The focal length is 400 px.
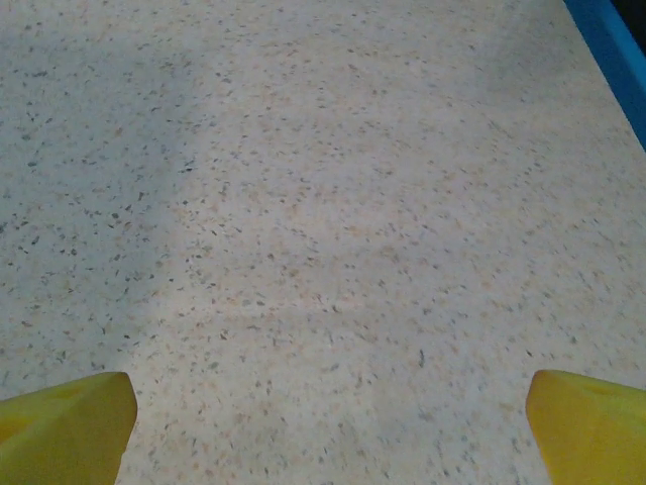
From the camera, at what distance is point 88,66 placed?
0.742 feet

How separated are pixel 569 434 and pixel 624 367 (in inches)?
6.49

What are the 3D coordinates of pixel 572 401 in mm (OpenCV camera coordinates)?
(50, 31, 78)

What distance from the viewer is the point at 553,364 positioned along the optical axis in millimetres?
198

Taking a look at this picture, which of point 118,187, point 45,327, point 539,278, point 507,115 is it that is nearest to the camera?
point 45,327

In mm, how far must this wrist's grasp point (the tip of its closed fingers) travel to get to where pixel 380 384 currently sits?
92

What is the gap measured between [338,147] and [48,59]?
0.567 feet

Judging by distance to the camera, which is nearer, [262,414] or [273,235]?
[262,414]

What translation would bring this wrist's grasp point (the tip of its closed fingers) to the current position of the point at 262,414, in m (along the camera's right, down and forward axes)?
(-0.027, 0.035, 0.071)

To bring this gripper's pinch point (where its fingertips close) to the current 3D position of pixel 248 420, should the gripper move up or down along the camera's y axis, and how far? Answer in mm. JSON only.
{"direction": "down", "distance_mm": 37}

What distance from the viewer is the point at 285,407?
167 mm

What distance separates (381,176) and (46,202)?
172 mm

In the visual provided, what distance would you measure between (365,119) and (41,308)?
19.7 centimetres

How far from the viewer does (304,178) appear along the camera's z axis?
21.9 centimetres

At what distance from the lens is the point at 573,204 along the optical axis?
24.7 centimetres

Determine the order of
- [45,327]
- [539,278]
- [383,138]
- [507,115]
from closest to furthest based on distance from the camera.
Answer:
[45,327] → [539,278] → [383,138] → [507,115]

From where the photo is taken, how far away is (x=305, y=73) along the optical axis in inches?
10.01

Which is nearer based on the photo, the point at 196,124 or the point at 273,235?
the point at 273,235

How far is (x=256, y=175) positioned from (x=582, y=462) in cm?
18.2

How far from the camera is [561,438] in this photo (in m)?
0.082

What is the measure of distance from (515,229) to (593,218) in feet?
0.193

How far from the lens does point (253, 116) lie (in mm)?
232

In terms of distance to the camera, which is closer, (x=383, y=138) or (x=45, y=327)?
(x=45, y=327)

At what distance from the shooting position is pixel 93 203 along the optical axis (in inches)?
7.50

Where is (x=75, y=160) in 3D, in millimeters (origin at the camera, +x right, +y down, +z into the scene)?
(-127, -44, 199)

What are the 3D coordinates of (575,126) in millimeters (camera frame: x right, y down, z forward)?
(180, -86, 280)

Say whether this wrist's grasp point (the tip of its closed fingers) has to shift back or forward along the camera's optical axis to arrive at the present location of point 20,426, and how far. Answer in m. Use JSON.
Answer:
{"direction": "back", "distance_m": 0.023}
